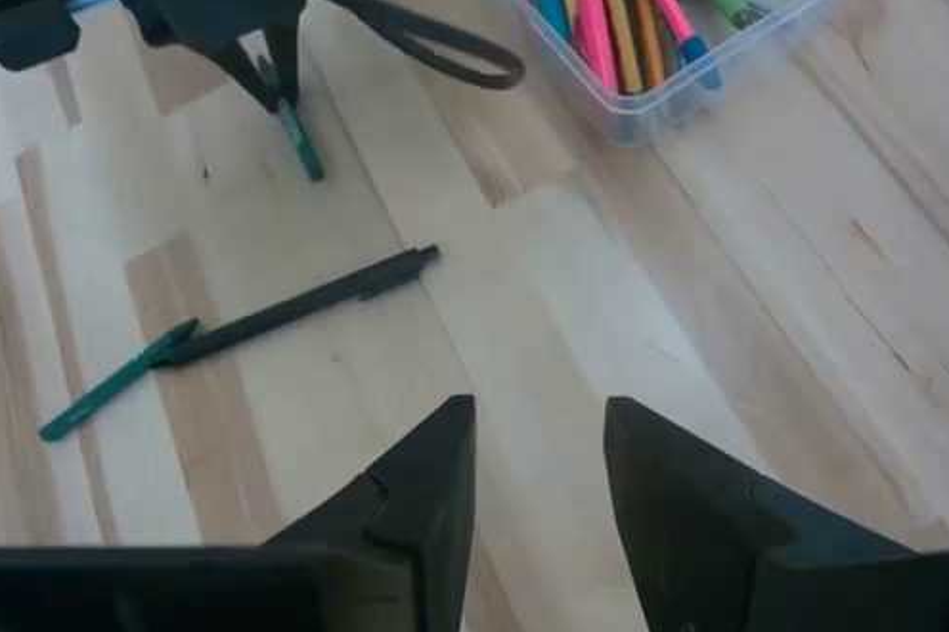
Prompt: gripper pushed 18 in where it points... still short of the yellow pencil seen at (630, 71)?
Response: No.

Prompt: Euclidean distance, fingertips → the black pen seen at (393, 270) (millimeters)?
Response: 189 mm.

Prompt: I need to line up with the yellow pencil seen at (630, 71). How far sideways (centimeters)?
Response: Right: 5.5 cm.

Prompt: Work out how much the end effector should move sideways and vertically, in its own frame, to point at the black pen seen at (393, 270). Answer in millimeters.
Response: Left: 52 mm / down: 27 mm.

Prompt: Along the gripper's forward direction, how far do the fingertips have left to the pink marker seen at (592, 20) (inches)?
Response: 8.4 in.

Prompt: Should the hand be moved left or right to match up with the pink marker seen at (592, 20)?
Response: Right.

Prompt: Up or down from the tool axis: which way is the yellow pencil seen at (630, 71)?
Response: Up.

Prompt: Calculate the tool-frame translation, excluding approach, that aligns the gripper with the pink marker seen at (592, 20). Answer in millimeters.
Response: Right: 38 mm / up: 81 mm.

